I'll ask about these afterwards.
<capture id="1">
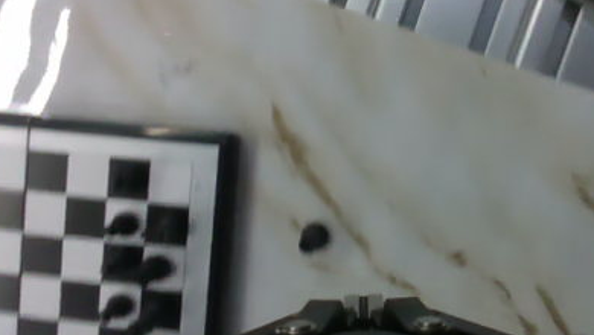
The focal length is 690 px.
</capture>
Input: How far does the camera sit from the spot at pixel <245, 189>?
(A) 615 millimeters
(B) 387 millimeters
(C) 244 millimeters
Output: (B) 387 millimeters
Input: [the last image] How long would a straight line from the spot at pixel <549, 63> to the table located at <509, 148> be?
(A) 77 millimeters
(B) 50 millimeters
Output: (B) 50 millimeters
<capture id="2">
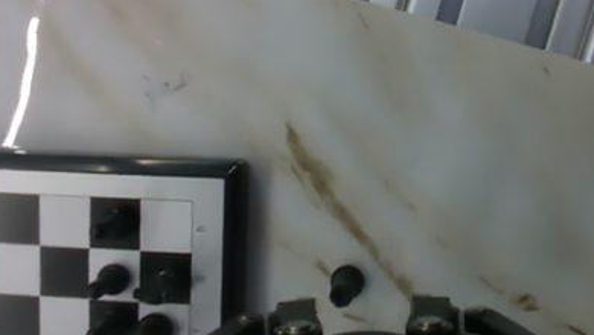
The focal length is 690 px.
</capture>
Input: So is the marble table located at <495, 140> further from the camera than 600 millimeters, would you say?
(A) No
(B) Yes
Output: (A) No
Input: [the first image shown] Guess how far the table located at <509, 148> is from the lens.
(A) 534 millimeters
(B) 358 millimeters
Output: (B) 358 millimeters
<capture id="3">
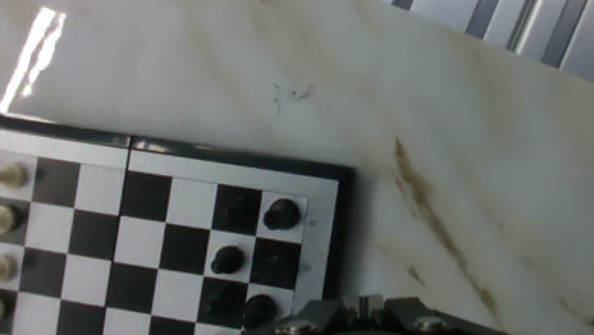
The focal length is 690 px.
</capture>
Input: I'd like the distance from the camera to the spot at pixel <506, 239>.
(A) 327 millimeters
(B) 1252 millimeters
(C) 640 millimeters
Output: (A) 327 millimeters
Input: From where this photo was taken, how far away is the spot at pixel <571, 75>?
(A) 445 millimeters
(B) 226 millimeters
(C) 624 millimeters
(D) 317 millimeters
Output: (D) 317 millimeters
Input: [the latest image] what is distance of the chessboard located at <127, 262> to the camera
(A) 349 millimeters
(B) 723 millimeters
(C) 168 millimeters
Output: (A) 349 millimeters
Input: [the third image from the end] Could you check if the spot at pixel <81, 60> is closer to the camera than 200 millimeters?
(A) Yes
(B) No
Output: (B) No
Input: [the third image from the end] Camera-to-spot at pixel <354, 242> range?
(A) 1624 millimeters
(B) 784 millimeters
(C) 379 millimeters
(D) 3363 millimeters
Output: (C) 379 millimeters
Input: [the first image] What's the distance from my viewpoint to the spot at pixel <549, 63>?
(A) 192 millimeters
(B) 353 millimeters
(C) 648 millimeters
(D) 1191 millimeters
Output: (B) 353 millimeters
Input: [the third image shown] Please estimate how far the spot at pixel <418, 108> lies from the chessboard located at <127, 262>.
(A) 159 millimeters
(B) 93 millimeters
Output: (A) 159 millimeters
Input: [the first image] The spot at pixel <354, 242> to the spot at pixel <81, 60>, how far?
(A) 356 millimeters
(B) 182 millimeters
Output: (B) 182 millimeters
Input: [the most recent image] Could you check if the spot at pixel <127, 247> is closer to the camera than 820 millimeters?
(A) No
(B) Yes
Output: (B) Yes
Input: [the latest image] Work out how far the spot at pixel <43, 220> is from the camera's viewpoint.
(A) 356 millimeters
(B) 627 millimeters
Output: (A) 356 millimeters
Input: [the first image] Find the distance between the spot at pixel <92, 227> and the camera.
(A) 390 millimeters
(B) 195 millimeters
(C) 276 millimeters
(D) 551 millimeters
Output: (A) 390 millimeters
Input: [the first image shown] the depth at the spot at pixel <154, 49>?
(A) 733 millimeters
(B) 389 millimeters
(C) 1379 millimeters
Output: (B) 389 millimeters
